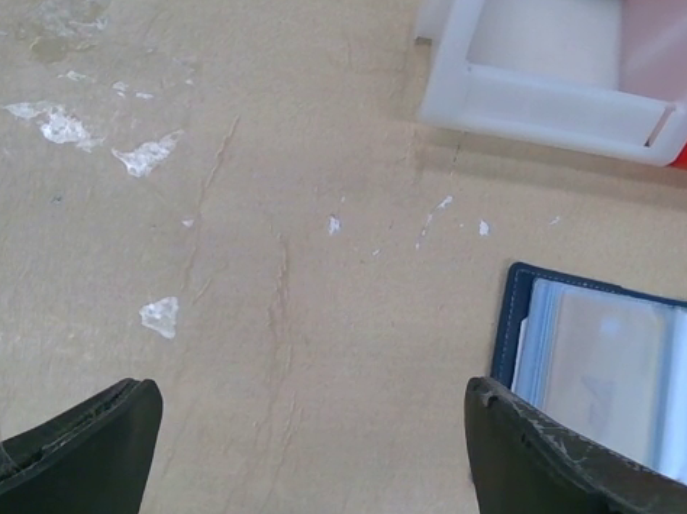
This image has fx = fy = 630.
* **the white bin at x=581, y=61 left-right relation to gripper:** right
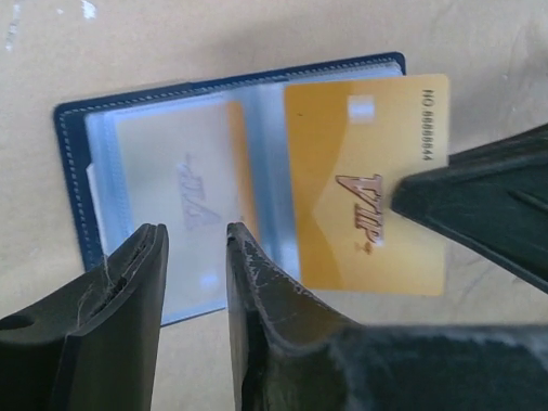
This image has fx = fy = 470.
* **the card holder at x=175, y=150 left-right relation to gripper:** left
